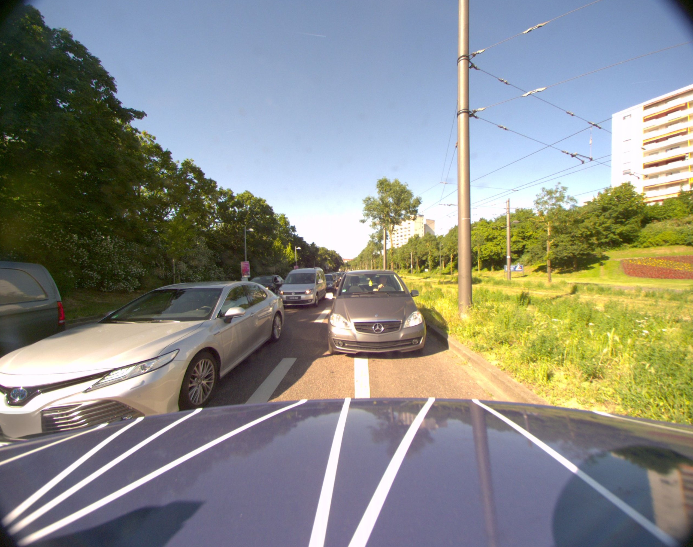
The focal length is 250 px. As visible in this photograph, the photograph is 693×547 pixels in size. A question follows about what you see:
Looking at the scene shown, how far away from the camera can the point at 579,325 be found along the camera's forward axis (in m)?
5.32

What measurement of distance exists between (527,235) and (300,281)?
159ft

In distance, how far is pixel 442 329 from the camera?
6026 millimetres

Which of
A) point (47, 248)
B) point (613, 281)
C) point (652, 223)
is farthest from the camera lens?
point (652, 223)

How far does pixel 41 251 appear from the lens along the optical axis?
1254 centimetres

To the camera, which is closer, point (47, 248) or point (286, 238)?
point (47, 248)

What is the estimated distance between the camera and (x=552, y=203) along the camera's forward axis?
1924 centimetres

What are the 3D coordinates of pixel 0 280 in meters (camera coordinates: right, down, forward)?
(-4.63, 0.09, 3.36)

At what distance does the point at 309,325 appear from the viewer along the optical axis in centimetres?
785

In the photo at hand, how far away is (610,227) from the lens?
34.8 m

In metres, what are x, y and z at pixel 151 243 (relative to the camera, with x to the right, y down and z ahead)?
(-16.20, -2.53, 20.81)

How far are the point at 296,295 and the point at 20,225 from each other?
13871mm

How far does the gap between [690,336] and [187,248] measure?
27950mm

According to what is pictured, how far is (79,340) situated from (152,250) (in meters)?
18.3

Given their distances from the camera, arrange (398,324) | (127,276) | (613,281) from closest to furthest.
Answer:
(398,324) < (127,276) < (613,281)

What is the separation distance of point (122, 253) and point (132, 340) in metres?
17.6

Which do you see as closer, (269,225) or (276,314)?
(276,314)

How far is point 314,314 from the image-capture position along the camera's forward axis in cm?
997

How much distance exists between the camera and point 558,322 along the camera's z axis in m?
5.63

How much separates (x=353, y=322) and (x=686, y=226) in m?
51.4

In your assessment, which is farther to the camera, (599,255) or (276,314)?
(599,255)

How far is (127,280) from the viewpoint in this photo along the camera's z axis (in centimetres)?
1499

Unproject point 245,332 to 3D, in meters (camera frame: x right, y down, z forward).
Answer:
(-1.69, 0.98, 4.15)
